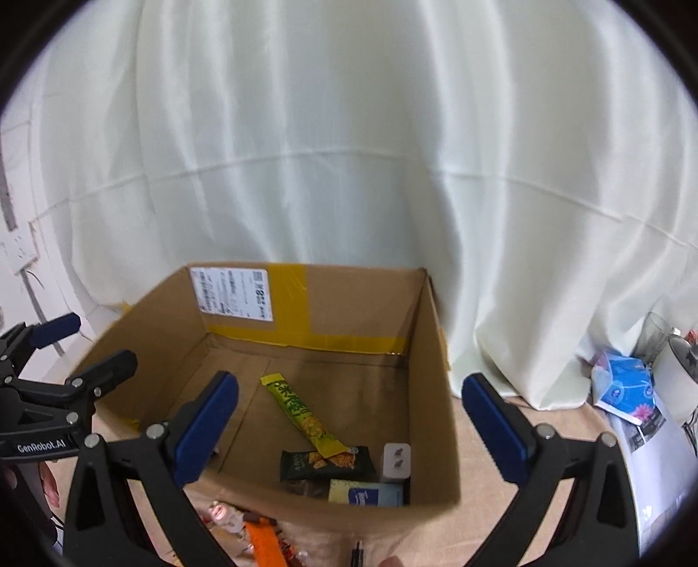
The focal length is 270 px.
How much distance lies between pixel (497,494) and pixel (508,387), point to point (inches)?
About 6.4in, straight-line.
Which one is more distant from the lens: pixel (395,100) or pixel (399,369)?
Pixel (399,369), it's more distant.
Pixel (436,458) is how far from the camera (inches)?
Approximately 6.0in.
depth from camera for pixel (497,494)
Measure in inches.
Roughly 8.3in.
Let me know the depth of pixel (280,358). Measure in inches.
15.6in, roughly.
